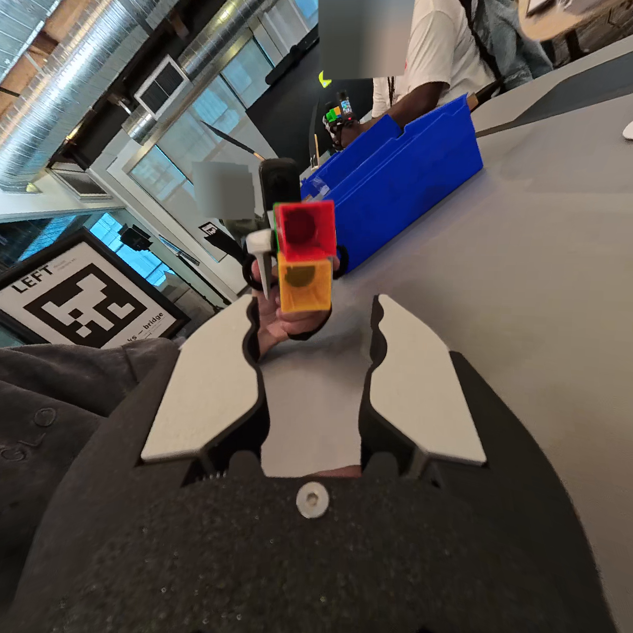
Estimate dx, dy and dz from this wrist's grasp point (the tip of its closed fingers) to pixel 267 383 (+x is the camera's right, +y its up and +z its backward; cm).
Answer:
(-6.7, -10.2, -22.6)

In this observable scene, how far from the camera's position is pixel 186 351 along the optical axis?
8.9cm

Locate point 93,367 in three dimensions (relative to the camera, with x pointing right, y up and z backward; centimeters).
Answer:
(-34.4, -7.8, -40.9)

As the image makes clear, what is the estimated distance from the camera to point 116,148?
4.085 m

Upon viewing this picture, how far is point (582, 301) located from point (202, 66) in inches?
195.92

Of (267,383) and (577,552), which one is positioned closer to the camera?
(577,552)

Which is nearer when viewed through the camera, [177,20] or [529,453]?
[529,453]

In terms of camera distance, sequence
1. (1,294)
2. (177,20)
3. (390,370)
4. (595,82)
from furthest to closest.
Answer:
(177,20)
(1,294)
(595,82)
(390,370)

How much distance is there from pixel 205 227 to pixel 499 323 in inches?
122.26

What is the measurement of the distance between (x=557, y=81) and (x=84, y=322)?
1.025 m

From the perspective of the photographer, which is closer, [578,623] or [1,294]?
[578,623]

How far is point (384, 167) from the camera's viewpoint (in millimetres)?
383

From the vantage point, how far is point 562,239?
21.3 cm

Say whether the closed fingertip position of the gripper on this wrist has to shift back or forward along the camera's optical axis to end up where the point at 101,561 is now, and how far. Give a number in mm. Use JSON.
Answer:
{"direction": "back", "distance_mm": 101}

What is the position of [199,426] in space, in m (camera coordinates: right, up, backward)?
(-0.029, -0.027, -0.066)

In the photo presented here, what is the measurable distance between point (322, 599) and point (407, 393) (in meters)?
0.048

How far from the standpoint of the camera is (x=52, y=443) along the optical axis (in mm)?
309

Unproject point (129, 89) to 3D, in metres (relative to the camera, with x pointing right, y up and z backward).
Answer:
(-2.520, 3.057, -3.571)

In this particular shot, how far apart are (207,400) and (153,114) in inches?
192.57

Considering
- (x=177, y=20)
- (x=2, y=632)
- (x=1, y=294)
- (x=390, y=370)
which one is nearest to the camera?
(x=390, y=370)

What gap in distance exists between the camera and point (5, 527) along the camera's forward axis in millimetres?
245

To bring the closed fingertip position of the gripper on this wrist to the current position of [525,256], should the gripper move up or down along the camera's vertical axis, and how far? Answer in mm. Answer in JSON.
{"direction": "up", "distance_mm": 41}

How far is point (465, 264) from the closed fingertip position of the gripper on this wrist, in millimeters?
203

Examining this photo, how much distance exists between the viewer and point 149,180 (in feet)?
14.889

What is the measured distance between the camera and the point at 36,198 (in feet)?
9.828

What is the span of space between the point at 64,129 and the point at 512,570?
4226 millimetres

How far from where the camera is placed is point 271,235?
200mm
